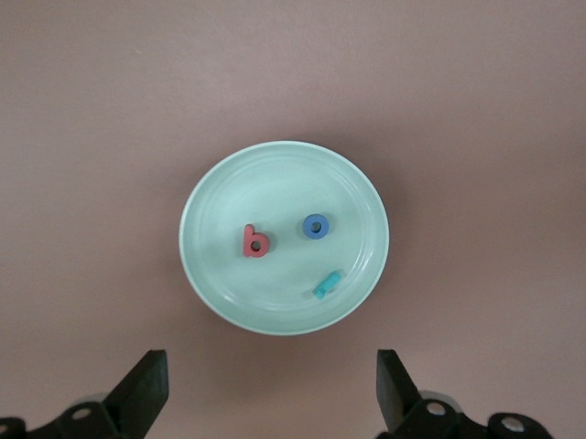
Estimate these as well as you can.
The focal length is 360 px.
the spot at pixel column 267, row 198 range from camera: 34 cm
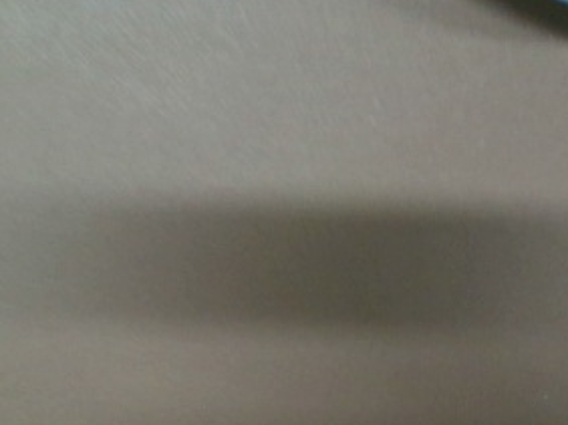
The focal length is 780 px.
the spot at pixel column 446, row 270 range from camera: 20 cm
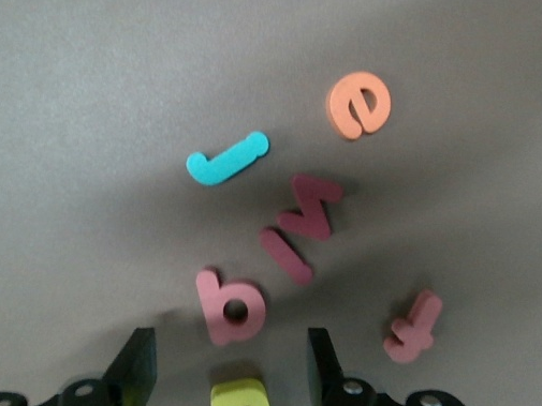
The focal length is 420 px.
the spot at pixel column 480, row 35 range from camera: 18 cm
